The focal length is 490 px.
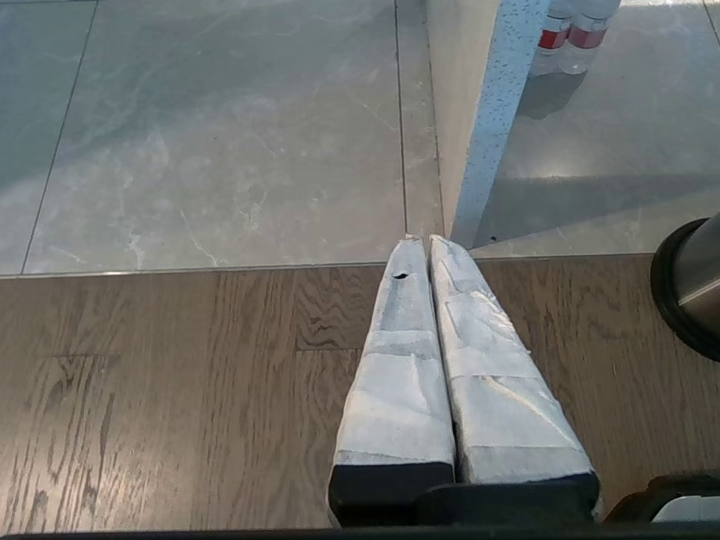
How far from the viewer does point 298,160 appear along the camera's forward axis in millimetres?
858

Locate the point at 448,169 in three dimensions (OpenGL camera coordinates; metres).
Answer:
(0.127, 0.145, -0.704)

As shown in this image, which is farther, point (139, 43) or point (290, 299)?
point (139, 43)

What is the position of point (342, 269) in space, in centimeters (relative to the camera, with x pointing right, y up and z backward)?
(-2.8, 0.0, -76.8)

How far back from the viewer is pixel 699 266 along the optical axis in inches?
24.99

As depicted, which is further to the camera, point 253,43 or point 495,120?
point 253,43

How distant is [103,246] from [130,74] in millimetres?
371

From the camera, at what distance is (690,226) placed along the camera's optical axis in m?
0.715

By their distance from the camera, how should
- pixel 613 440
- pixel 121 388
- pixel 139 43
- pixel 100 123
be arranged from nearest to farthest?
pixel 613 440 < pixel 121 388 < pixel 100 123 < pixel 139 43

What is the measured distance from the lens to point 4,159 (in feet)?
2.927

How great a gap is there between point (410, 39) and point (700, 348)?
743mm

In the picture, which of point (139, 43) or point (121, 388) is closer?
point (121, 388)

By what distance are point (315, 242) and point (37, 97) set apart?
0.626 m

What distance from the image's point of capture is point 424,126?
0.872 metres

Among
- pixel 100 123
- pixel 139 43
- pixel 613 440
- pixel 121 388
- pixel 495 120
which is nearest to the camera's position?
pixel 495 120

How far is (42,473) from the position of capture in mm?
673

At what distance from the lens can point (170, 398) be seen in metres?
0.701

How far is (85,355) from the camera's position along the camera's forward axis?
2.415ft

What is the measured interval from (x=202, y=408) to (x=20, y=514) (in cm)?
26.2

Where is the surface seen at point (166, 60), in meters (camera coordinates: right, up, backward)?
(-0.376, 0.408, -0.972)

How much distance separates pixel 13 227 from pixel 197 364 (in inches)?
16.35

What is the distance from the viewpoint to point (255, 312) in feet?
2.448

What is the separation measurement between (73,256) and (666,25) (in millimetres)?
1162
